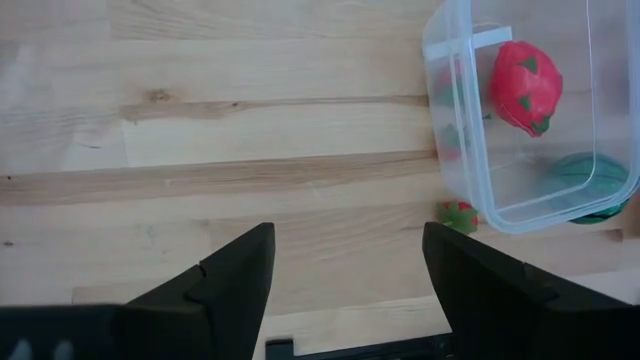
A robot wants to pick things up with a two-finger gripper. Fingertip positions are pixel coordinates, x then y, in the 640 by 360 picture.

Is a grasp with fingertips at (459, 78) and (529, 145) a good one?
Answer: No

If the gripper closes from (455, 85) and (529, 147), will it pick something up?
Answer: No

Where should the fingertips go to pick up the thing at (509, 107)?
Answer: [[463, 104], [546, 47]]

